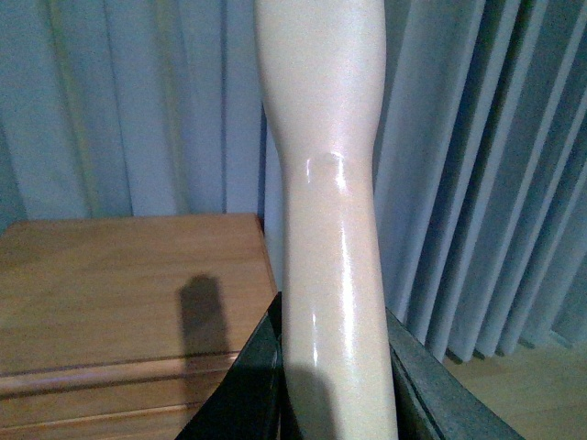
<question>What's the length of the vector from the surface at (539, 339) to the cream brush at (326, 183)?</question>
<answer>1438 millimetres</answer>
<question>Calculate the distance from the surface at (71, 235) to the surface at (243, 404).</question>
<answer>781 millimetres</answer>
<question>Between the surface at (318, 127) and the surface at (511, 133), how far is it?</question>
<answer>902 millimetres</answer>
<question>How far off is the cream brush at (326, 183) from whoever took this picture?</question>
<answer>84 millimetres</answer>
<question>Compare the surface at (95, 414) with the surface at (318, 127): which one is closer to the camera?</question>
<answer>the surface at (318, 127)</answer>
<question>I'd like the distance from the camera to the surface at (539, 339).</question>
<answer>1204 millimetres</answer>
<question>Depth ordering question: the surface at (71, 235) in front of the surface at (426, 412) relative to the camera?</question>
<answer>no</answer>
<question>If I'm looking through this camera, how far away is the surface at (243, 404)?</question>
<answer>62 millimetres</answer>
